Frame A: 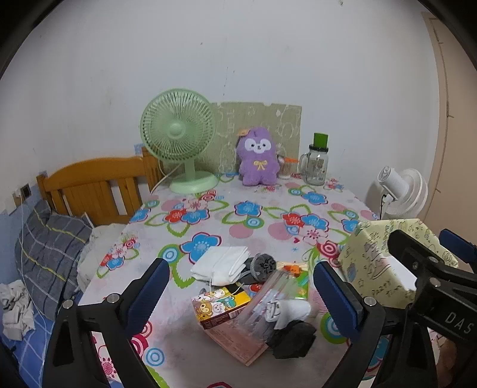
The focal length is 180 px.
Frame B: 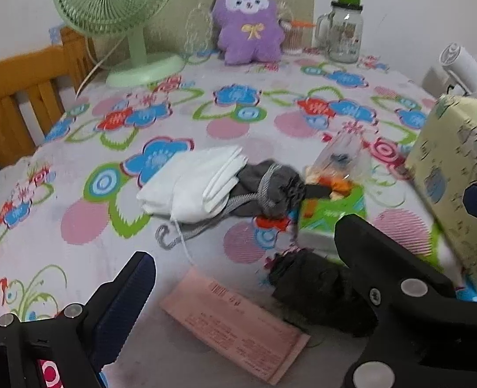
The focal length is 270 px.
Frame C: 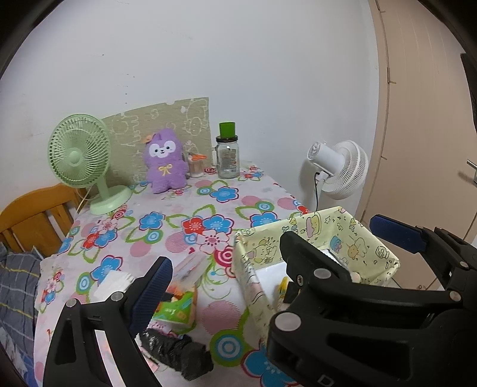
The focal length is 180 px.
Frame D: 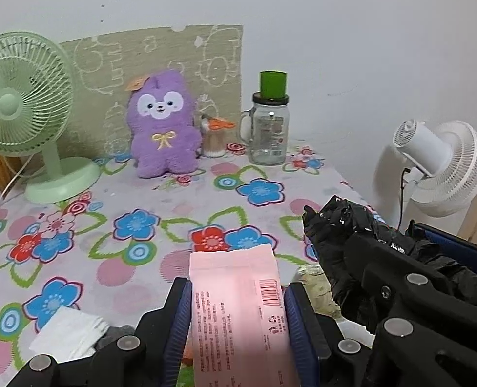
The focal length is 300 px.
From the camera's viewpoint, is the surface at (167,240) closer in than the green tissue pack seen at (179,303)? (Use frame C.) no
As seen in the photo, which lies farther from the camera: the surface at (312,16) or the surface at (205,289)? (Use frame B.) surface at (312,16)
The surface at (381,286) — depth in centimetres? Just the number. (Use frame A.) 16.5
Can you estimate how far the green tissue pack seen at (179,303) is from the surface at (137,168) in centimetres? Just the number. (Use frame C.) 56.9
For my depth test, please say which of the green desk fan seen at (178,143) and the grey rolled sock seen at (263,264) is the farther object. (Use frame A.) green desk fan
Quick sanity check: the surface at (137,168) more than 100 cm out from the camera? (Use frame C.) no
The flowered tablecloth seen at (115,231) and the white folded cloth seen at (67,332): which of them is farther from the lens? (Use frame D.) flowered tablecloth
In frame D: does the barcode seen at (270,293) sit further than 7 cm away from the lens yes
